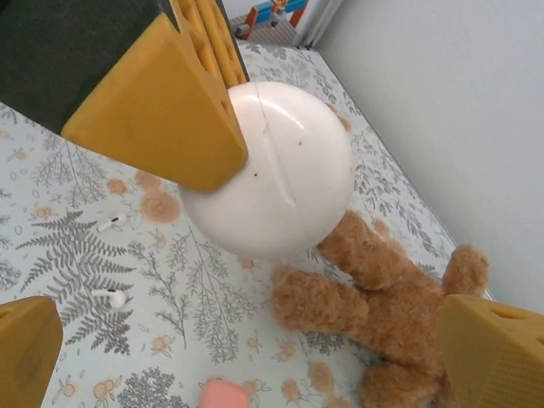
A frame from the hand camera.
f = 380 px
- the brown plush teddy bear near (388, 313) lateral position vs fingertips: right 0.149 meters
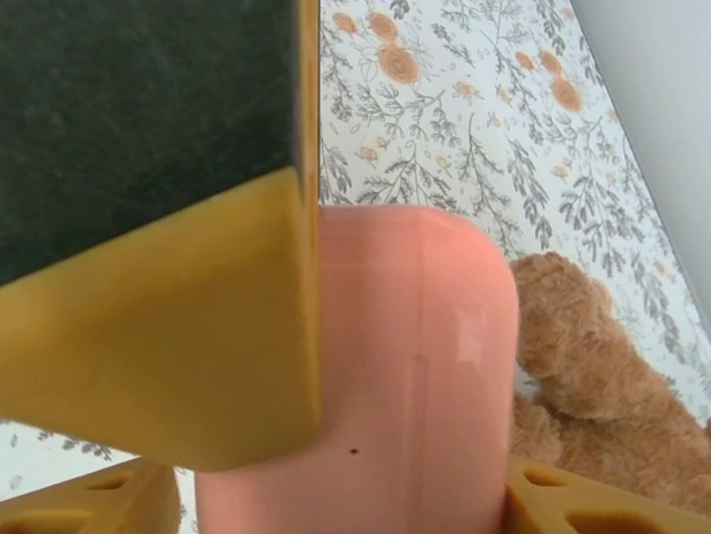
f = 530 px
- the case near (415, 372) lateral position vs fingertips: right 0.011 meters
